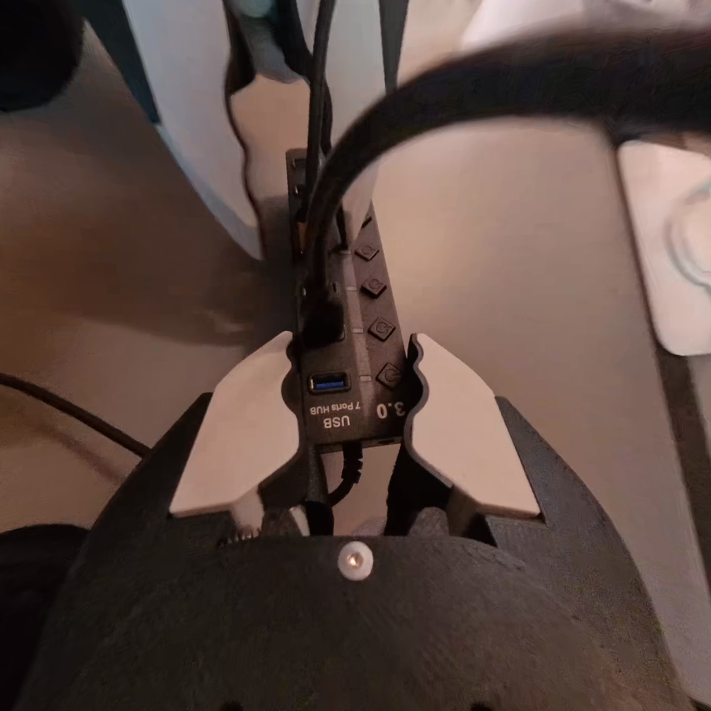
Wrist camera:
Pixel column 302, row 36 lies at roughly 3.8in from the camera.
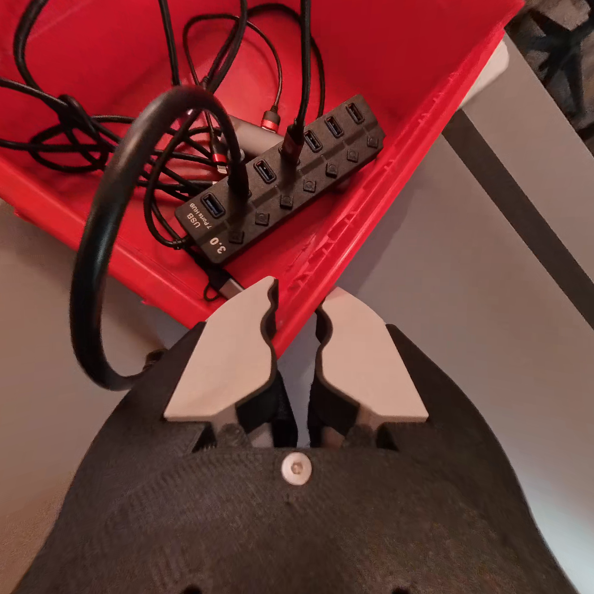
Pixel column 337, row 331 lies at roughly 3.6in from the camera.
